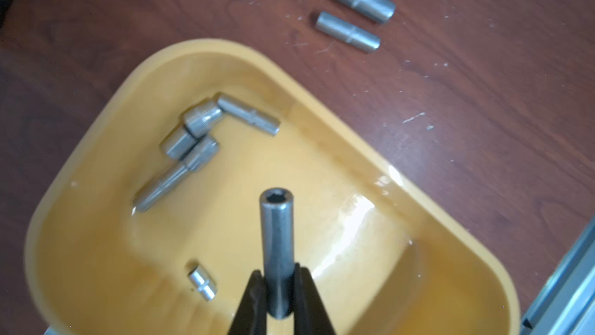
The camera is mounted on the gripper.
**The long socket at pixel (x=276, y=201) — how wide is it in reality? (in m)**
0.011

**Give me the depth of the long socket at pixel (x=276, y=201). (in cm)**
8.0

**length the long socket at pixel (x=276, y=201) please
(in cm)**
4.5

